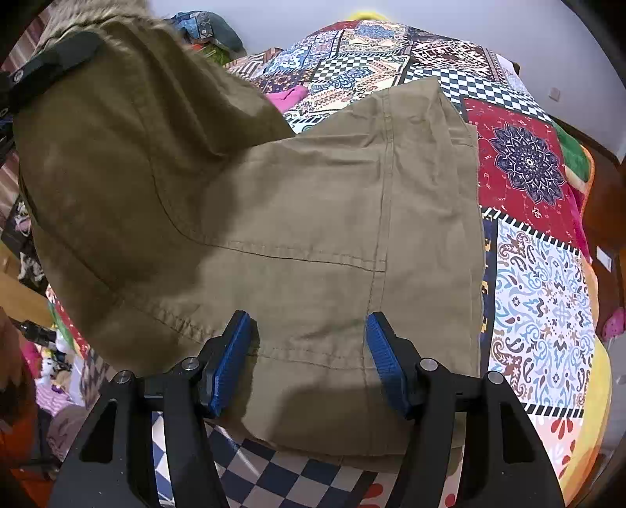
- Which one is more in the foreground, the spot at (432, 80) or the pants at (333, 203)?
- The pants at (333, 203).
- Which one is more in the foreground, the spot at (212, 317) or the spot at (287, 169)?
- The spot at (212, 317).
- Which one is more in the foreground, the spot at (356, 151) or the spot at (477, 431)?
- The spot at (477, 431).
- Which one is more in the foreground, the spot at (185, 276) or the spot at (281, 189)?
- The spot at (185, 276).
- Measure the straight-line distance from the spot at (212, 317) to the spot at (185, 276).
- 3.5 cm.
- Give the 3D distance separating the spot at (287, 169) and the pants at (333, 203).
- 4.7 cm.
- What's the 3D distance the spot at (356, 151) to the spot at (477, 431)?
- 19.2 cm.
